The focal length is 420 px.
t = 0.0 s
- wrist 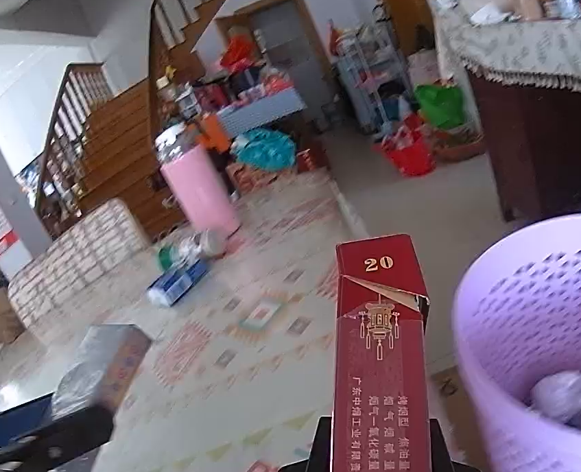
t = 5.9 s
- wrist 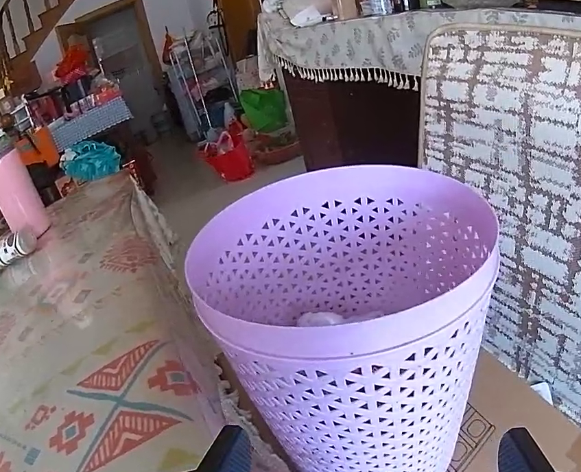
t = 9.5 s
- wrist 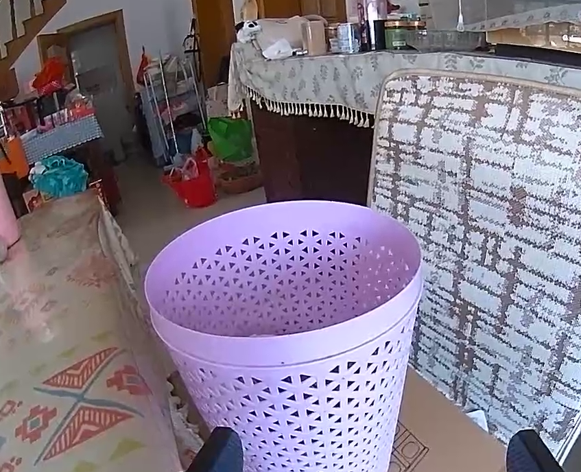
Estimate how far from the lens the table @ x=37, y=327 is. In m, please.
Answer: The image puts the table @ x=37, y=327 at a depth of 0.33 m.
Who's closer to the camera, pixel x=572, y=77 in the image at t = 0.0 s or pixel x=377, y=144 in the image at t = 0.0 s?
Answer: Of pixel x=572, y=77 in the image at t = 0.0 s and pixel x=377, y=144 in the image at t = 0.0 s, the shallower in depth is pixel x=572, y=77 in the image at t = 0.0 s.
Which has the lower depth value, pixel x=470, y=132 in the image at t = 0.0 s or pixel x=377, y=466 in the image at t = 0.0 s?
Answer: Comparing pixel x=470, y=132 in the image at t = 0.0 s and pixel x=377, y=466 in the image at t = 0.0 s, the smaller distance from the camera belongs to pixel x=377, y=466 in the image at t = 0.0 s.
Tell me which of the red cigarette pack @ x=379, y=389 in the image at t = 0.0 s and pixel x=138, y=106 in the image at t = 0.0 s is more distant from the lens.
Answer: When the red cigarette pack @ x=379, y=389 in the image at t = 0.0 s and pixel x=138, y=106 in the image at t = 0.0 s are compared by camera distance, the farther is pixel x=138, y=106 in the image at t = 0.0 s.
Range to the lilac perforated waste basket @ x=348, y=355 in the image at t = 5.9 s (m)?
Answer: The lilac perforated waste basket @ x=348, y=355 in the image at t = 5.9 s sits 0.20 m from the camera.
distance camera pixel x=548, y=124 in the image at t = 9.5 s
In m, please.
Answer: Measured from the camera, pixel x=548, y=124 in the image at t = 9.5 s is 0.37 m away.
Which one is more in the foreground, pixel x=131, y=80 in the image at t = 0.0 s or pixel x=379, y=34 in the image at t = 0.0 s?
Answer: Of pixel x=131, y=80 in the image at t = 0.0 s and pixel x=379, y=34 in the image at t = 0.0 s, the one in front from the camera's view is pixel x=379, y=34 in the image at t = 0.0 s.
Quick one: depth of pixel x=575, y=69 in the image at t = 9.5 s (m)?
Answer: Measured from the camera, pixel x=575, y=69 in the image at t = 9.5 s is 0.54 m away.
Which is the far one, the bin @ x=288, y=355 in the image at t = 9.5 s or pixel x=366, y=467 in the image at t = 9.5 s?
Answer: Of the bin @ x=288, y=355 in the image at t = 9.5 s and pixel x=366, y=467 in the image at t = 9.5 s, the more remote from the camera is pixel x=366, y=467 in the image at t = 9.5 s.
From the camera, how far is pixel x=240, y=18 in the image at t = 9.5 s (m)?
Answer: Pixel x=240, y=18 in the image at t = 9.5 s appears at a camera distance of 2.62 m.
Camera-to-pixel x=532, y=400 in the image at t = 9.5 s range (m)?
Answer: Seen from the camera, pixel x=532, y=400 in the image at t = 9.5 s lies at a depth of 0.41 m.
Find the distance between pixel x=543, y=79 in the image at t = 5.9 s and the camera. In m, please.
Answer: Pixel x=543, y=79 in the image at t = 5.9 s appears at a camera distance of 0.36 m.
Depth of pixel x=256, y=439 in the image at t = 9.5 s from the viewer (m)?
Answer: The depth at pixel x=256, y=439 in the image at t = 9.5 s is 0.27 m.
